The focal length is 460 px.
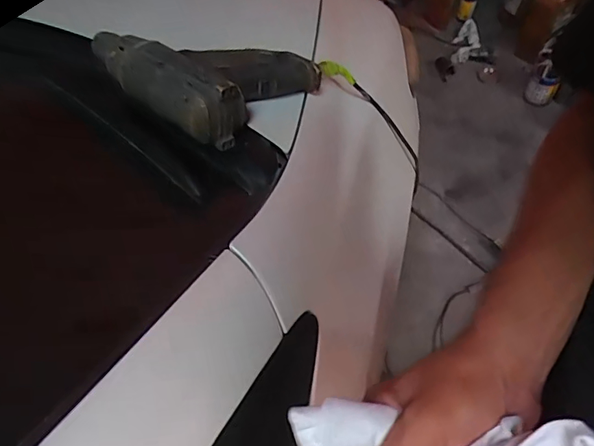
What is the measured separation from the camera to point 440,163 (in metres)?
1.636

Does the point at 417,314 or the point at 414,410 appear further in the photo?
the point at 417,314

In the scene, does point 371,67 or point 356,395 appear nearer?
point 356,395

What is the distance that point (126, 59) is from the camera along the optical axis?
1.768ft

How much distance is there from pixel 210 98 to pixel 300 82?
6.23 inches

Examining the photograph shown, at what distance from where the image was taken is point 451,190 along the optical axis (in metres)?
1.658

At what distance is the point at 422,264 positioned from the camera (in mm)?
1534

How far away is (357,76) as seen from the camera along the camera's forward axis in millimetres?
1201

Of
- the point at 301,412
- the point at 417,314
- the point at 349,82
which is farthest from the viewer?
the point at 417,314

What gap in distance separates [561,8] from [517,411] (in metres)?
1.904

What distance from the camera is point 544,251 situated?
312 mm

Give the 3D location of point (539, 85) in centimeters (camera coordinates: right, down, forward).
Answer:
(91.5, -51.8, 175.7)

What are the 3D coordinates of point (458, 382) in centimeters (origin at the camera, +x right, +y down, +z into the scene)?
(9.5, 9.4, 27.5)

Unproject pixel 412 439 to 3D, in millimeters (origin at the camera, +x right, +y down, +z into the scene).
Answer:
(65, 122, 261)

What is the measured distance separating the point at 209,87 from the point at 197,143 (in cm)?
6.3

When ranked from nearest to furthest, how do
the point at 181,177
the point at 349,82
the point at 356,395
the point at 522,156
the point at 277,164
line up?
the point at 181,177
the point at 277,164
the point at 349,82
the point at 356,395
the point at 522,156

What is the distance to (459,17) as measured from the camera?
2.008 m

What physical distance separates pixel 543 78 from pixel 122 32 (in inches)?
64.57

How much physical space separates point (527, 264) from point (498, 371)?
7.8 centimetres

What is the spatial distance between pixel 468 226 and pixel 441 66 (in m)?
0.797

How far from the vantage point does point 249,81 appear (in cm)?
56.6

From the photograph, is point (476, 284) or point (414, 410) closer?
point (414, 410)

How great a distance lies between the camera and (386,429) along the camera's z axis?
0.927ft
